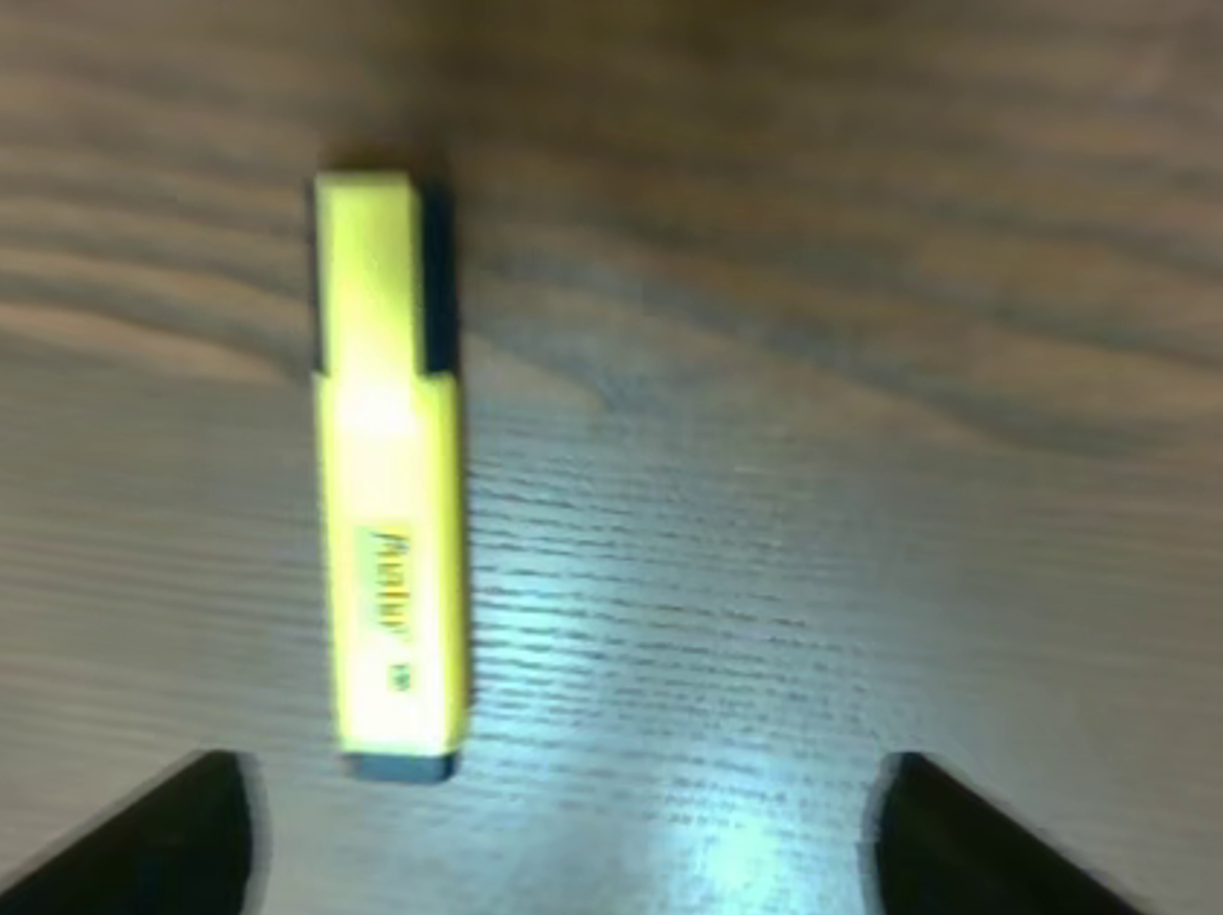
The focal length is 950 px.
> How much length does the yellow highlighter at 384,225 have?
close to 4.6 inches
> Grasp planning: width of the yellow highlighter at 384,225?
I'd estimate 1.0 inches.
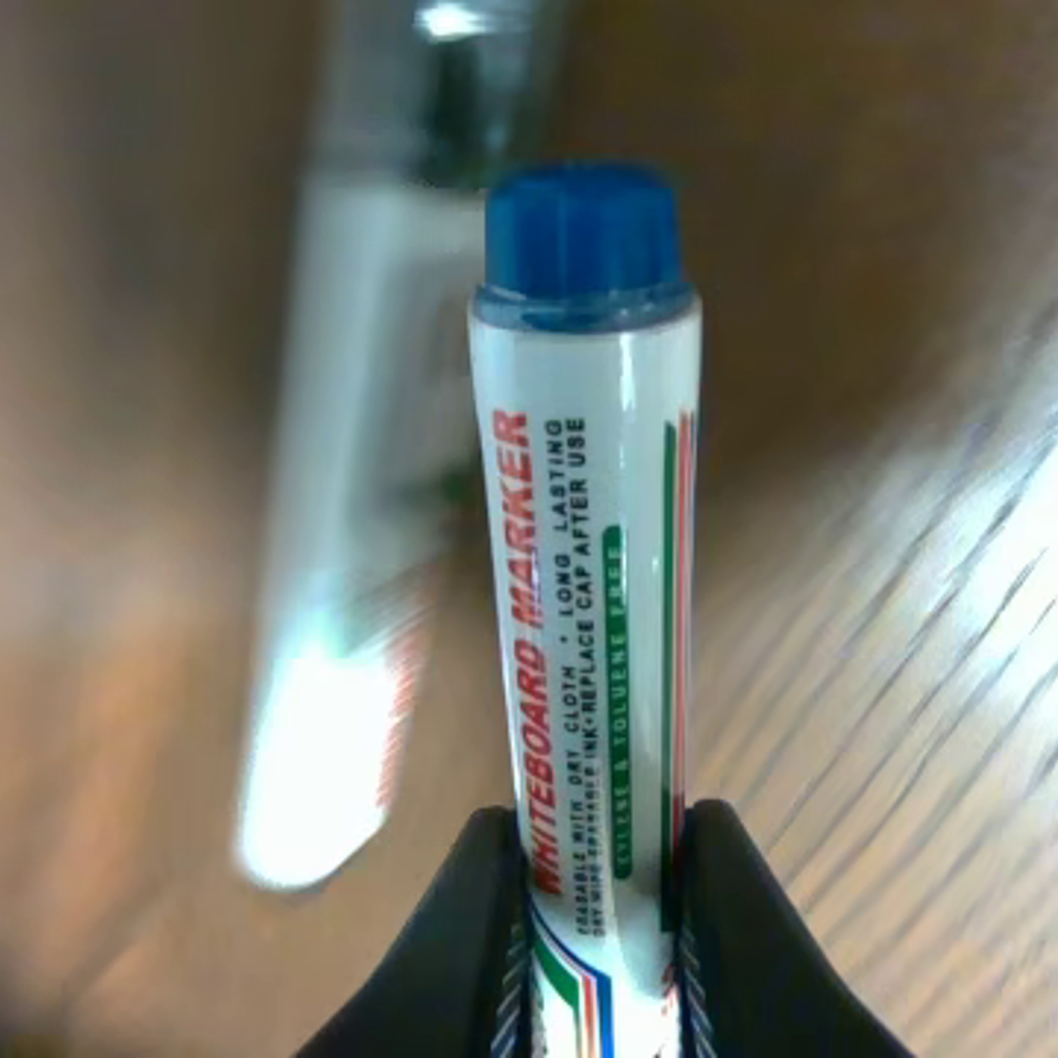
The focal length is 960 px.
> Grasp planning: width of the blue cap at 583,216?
I'd estimate 0.5 inches.
